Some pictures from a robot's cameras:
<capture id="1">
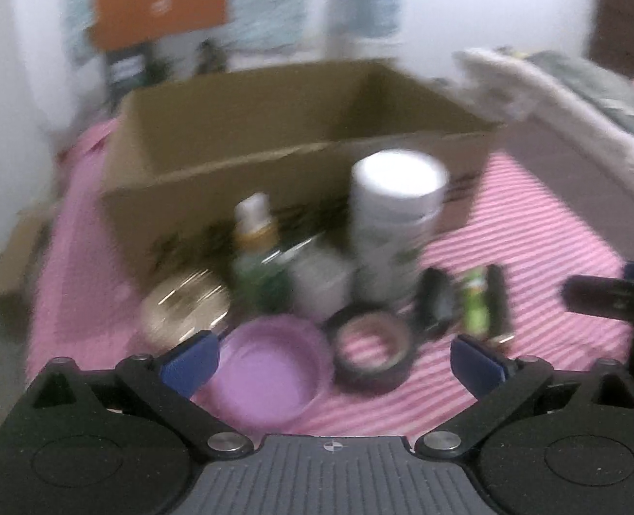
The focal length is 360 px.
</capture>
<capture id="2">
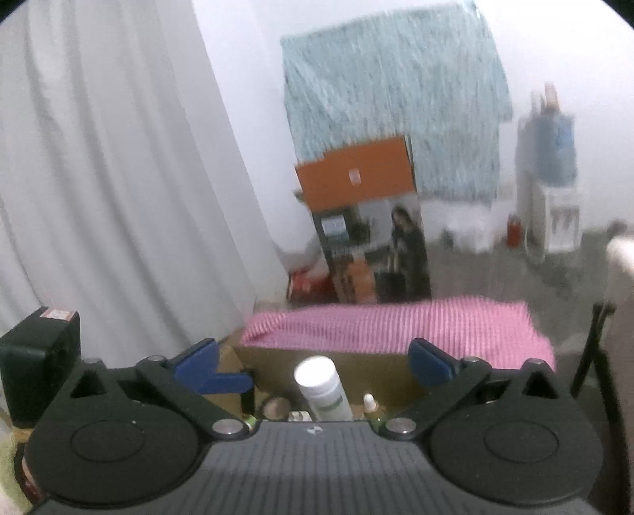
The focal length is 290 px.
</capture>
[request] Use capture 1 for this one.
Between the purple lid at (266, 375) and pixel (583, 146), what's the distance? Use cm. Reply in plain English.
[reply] It's about 65.0 cm.
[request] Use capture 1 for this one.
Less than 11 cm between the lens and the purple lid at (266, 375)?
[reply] no
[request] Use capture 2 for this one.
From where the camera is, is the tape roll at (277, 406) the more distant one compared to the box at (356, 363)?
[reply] yes
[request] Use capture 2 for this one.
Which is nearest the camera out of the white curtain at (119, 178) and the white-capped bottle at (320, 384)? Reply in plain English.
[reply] The white-capped bottle.
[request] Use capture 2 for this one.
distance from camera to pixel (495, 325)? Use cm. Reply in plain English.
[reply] I'd estimate 42.9 cm.
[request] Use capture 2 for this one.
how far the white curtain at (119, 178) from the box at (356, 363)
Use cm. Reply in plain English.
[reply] They're about 119.4 cm apart.
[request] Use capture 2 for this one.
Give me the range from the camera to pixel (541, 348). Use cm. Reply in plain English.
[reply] Looks like 35.2 cm.
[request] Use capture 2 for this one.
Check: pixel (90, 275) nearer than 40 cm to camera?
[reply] no
